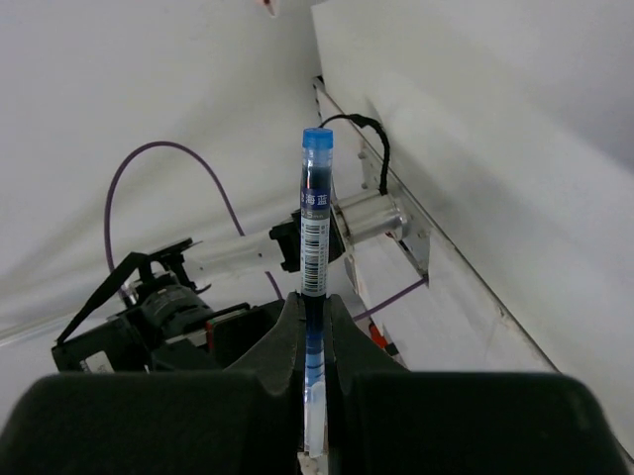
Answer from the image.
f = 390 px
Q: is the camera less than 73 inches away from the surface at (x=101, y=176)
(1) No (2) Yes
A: 2
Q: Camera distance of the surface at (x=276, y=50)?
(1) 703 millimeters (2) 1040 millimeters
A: 1
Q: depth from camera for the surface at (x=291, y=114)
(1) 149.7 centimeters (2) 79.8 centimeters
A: 2
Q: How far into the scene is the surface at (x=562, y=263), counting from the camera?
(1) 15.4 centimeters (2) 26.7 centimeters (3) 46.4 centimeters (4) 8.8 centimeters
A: 2
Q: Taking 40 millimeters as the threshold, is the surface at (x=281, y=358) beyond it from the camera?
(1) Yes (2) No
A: 1
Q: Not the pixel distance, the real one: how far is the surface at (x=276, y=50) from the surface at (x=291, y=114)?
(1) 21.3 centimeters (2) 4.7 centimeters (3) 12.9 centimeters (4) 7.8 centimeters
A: 3
